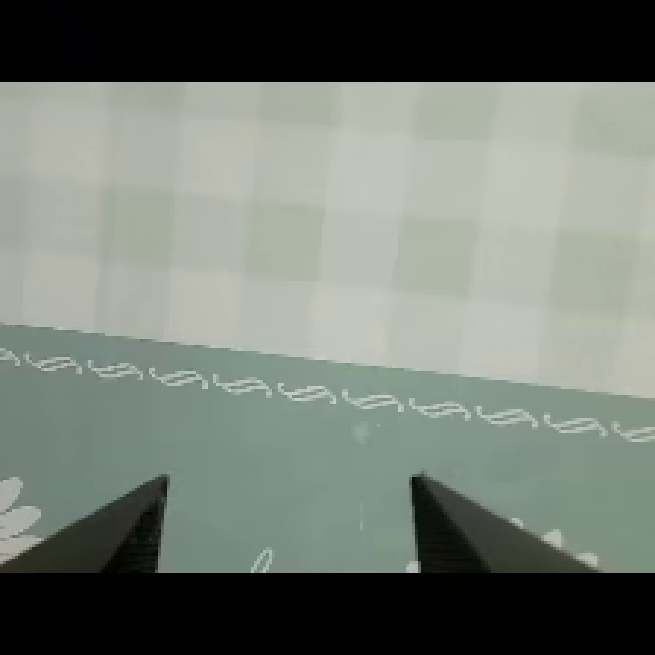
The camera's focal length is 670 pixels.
The distance between the lens and the spot at pixel <124, 127> is 354 mm.
Along the camera's viewing axis, the spot at pixel <279, 302> is 357 mm out.
The distance between the camera and the spot at pixel <214, 247> comes out to 356 mm.
